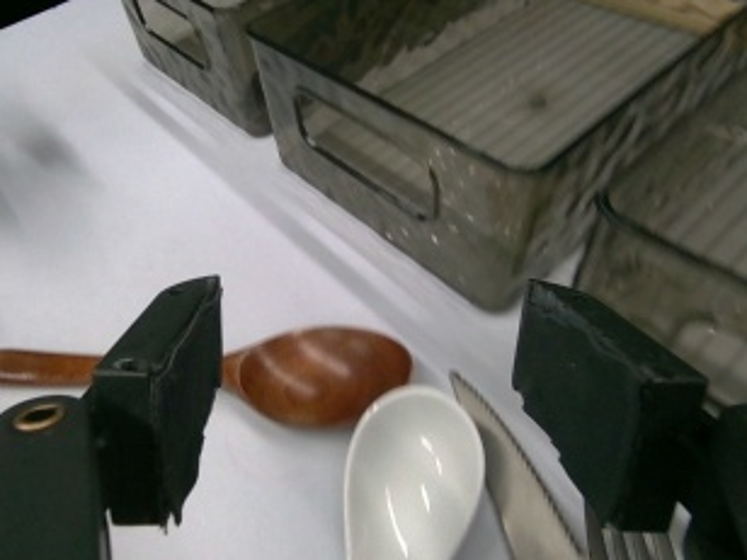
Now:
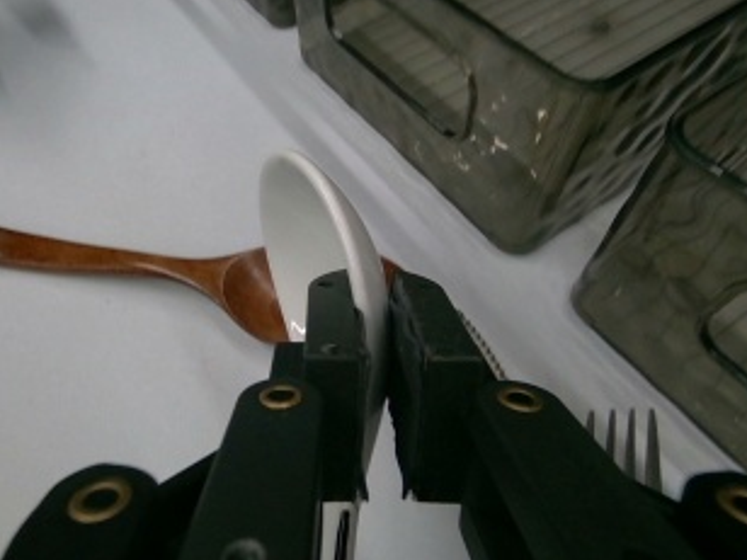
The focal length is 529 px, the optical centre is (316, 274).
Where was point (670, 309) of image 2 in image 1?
hidden
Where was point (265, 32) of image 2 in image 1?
[246, 142]
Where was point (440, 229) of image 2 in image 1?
[427, 299]
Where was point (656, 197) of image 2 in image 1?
[601, 255]
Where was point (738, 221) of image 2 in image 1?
[669, 269]
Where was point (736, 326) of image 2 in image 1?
[702, 354]
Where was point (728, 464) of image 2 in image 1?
hidden
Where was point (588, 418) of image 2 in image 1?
hidden
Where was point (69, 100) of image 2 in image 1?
[77, 225]
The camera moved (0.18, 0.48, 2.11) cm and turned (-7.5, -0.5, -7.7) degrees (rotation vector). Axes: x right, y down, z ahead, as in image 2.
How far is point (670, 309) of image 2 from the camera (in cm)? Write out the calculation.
Match in image 1: hidden, so can't triangulate
Depth ≈ 14.1 cm
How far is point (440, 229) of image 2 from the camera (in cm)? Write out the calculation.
Match in image 1: (427, 299)
Lens distortion: small
Corrected for the turn = (427, 299) rotated by (7.5, 0.5, 7.7) degrees = (432, 245)
Parallax in y = 245 − 229 = 16 px
Pixels from centre = 245 − 274 = -29 px
Depth = (focal length × move down − pixels from centre × move ahead) ÷ parallax = (529 × 0.48 − (-29) × 2.11) ÷ 16 = (253.92 − (-61.19)) ÷ 16 = 315.11 ÷ 16 = 19.7 cm
